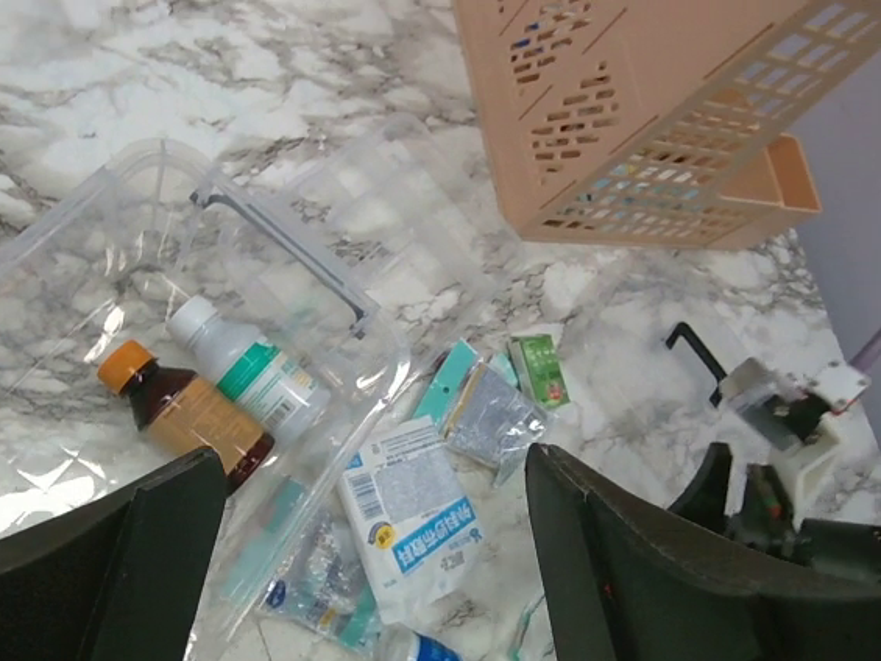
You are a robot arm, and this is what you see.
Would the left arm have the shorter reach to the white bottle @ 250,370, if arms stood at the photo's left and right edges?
yes
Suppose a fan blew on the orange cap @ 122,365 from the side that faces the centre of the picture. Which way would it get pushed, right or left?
left
